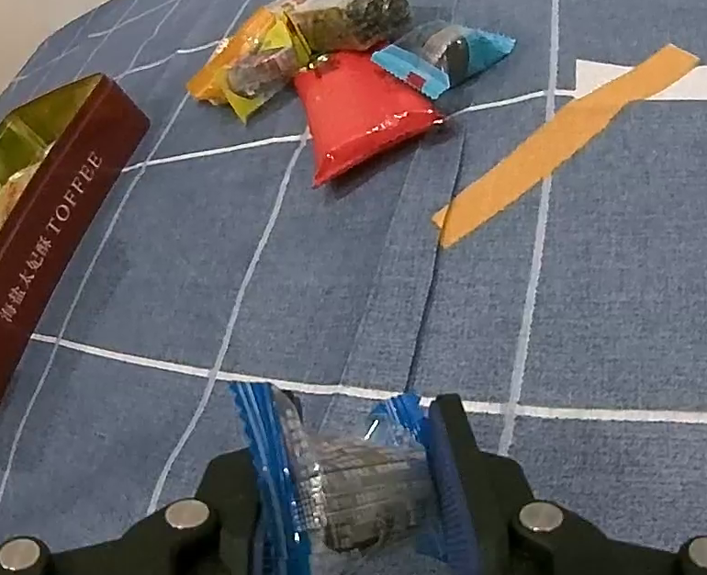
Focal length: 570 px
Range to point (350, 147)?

about 0.232m

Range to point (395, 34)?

about 0.267m

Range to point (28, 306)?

about 0.297m

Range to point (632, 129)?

about 0.188m

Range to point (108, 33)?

about 0.570m

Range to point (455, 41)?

about 0.225m

